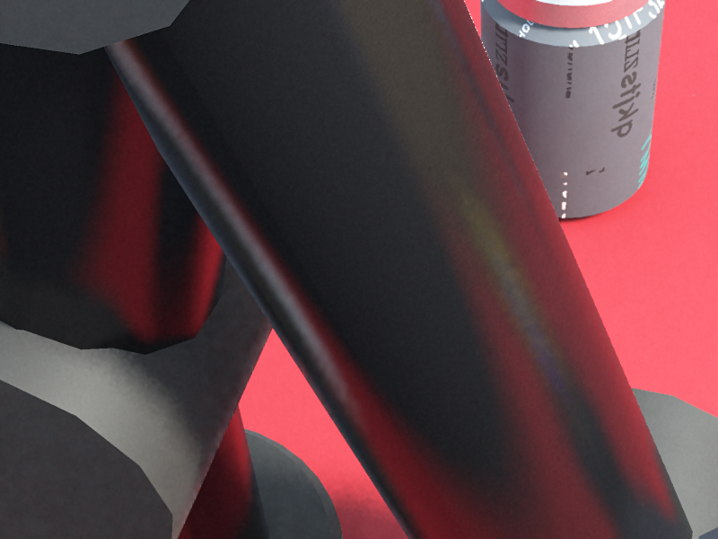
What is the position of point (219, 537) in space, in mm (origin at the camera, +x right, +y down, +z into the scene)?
(-44, 84, 440)

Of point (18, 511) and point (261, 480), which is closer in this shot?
point (18, 511)

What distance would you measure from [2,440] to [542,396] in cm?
13.8

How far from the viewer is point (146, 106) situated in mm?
272

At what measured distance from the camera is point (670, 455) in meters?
0.407

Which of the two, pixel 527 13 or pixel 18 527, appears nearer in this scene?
pixel 18 527

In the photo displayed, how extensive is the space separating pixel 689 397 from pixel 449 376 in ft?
0.932

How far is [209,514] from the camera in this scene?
42.8 centimetres

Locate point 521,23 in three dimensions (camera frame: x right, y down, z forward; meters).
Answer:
(0.065, -0.099, 0.563)

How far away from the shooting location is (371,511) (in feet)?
1.779

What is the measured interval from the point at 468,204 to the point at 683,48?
0.455 meters

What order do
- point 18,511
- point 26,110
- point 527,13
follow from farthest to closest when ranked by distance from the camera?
1. point 527,13
2. point 18,511
3. point 26,110

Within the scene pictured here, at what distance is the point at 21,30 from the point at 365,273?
8.6 centimetres

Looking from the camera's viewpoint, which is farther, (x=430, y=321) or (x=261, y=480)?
(x=261, y=480)

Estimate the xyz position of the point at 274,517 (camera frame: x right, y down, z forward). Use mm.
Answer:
(-30, 89, 503)

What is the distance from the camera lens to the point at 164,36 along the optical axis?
0.252 m

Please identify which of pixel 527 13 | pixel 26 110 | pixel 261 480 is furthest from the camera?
pixel 527 13

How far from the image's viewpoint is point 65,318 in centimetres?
33.6

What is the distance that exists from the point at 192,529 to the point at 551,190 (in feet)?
0.853

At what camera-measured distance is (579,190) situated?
61.6cm

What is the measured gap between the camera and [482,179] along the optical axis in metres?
0.289

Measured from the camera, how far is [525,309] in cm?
30.9

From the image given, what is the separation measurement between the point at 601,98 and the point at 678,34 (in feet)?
0.526
